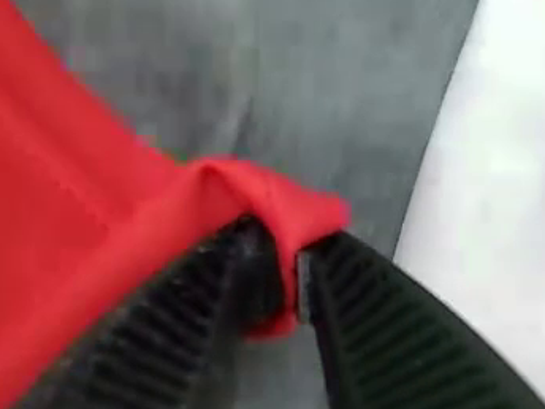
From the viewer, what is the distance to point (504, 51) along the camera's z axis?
7.48 inches

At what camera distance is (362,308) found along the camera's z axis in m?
0.110

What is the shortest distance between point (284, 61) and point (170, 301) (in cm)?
10.2

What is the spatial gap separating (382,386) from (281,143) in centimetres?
10.8

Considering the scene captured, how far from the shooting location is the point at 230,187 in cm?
14.6

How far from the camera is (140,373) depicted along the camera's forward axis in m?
0.097

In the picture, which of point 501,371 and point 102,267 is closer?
point 501,371

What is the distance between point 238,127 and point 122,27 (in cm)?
3.9

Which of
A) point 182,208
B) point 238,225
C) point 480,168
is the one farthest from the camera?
point 480,168

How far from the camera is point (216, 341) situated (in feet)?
0.345

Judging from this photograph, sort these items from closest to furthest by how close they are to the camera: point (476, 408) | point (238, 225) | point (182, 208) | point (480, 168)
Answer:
point (476, 408) < point (238, 225) < point (182, 208) < point (480, 168)

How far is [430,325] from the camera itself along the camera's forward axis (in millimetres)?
102

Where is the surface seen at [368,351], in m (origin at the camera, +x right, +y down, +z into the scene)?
(0.013, 0.020, 0.100)

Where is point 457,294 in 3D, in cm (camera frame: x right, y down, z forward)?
(4.6, 2.2, 18.0)

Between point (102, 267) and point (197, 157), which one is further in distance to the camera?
point (197, 157)

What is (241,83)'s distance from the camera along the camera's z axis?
19.2 cm

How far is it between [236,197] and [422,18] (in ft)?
0.304

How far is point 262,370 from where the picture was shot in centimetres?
19.3

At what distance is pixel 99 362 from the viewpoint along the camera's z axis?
97mm

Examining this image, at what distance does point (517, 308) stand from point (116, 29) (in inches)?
4.92

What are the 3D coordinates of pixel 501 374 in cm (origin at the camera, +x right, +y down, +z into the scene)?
(2.9, 2.2, 9.2)

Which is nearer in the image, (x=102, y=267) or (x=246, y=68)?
(x=102, y=267)

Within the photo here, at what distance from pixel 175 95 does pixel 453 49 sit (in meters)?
0.082
